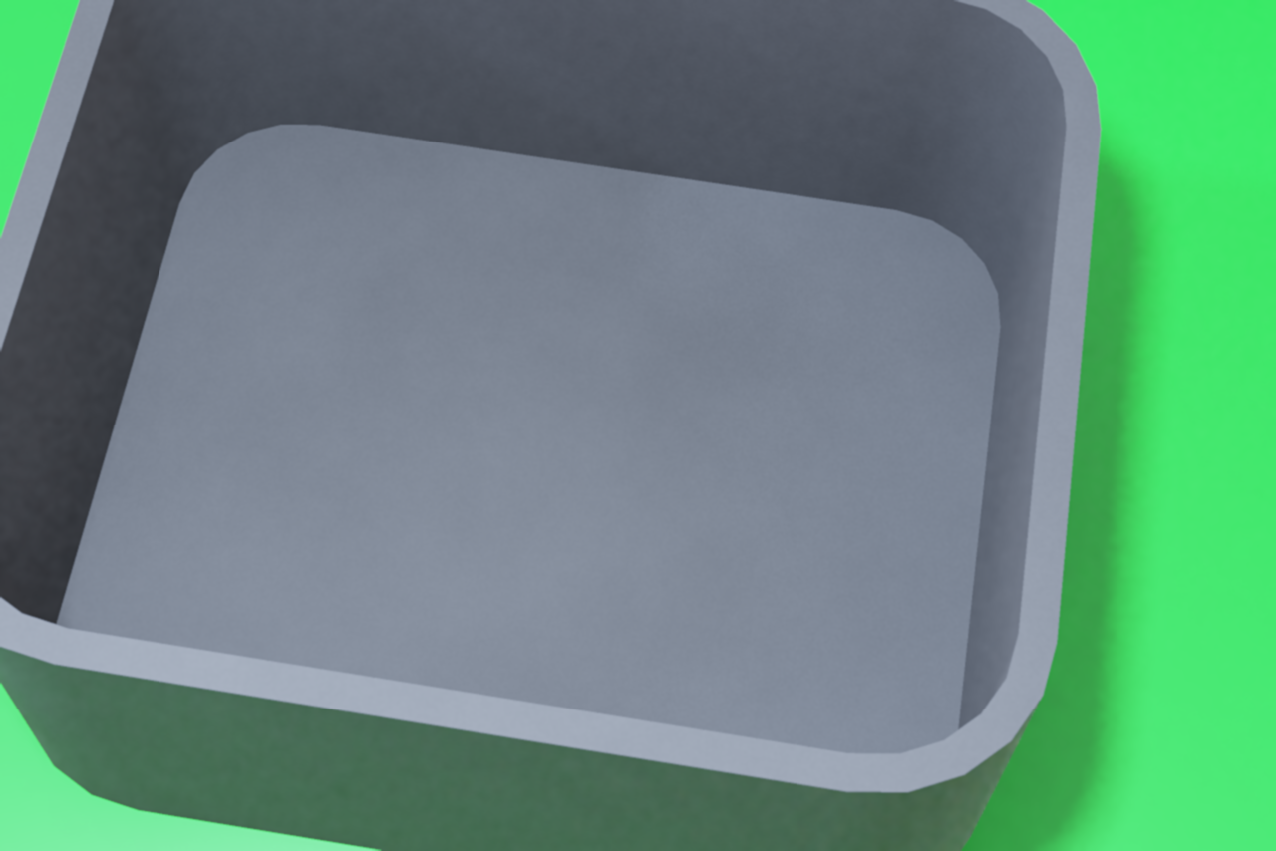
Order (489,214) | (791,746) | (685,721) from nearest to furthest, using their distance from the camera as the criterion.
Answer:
(791,746) < (685,721) < (489,214)

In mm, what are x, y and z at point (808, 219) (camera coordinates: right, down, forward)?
(35, -42, 483)

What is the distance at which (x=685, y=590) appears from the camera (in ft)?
1.462

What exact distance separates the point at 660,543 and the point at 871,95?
0.313ft

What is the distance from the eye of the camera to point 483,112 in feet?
1.564

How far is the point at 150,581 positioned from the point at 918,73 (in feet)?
0.572

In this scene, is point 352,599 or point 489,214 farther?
point 489,214

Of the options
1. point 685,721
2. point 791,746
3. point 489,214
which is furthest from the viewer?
point 489,214

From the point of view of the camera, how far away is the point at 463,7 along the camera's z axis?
0.446 metres

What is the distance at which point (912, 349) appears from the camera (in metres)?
0.470

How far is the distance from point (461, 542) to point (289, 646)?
38 mm

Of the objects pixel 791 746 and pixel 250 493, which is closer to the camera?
pixel 791 746

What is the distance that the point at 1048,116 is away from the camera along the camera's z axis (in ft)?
1.385

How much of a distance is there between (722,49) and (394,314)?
8.6 centimetres

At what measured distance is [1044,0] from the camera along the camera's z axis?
51.3 centimetres

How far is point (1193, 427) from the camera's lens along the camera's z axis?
46.7cm

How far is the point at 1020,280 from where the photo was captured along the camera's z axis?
1.466 feet

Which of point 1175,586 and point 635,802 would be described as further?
point 1175,586

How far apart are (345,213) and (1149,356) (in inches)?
6.55

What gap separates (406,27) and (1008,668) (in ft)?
0.586

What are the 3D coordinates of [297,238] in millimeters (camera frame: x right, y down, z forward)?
(-70, -38, 478)

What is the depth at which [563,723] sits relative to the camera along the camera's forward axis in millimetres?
357

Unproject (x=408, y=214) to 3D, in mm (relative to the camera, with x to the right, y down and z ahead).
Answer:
(-47, -43, 482)
